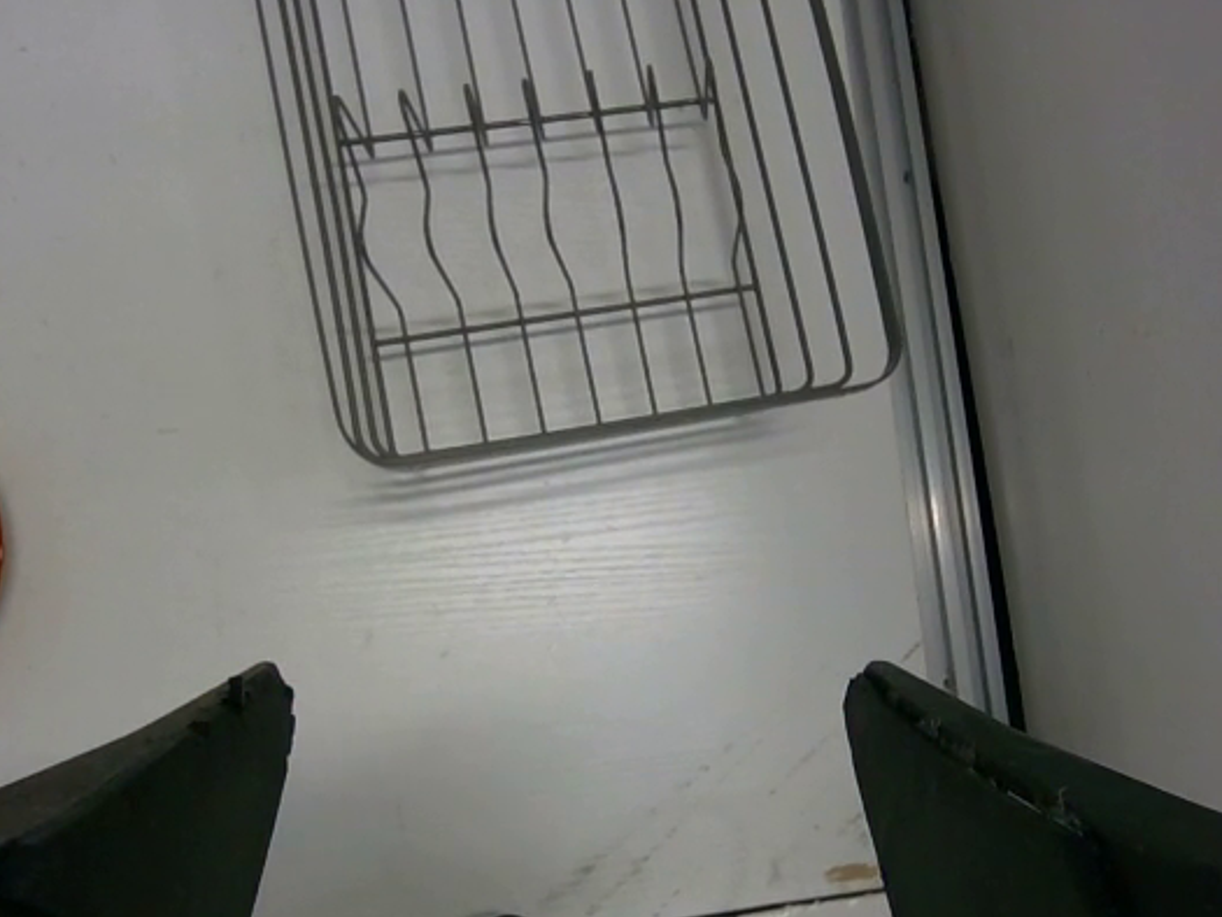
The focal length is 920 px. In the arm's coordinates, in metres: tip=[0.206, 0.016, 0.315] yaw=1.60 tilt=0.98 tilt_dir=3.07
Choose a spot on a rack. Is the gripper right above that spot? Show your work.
Rack: at (583, 203)
Where the gripper would land: (467, 659)
Gap right in the picture ≈ 0.062 m
Gap up in the picture ≈ 0.243 m
Picture right, in the arm's axes = (cos(yaw), sin(yaw)) = (cos(1.60), sin(1.60)) = (-0.029, 1.000)
Picture up, in the arm's axes = (-sin(yaw), cos(yaw)) = (-1.000, -0.029)
Move = gap right × picture right + gap up × picture up = 0.062 × (-0.029, 1.000) + 0.243 × (-1.000, -0.029) = (-0.245, 0.055) m
Goal = tip + move = (0.206, 0.016) + (-0.245, 0.055) = (-0.039, 0.071) m
Distance to move = √((-0.245)² + 0.055²) = 0.251 m
Lined up (within 0.02 m)? 0.251 ≥ 0.02, so no
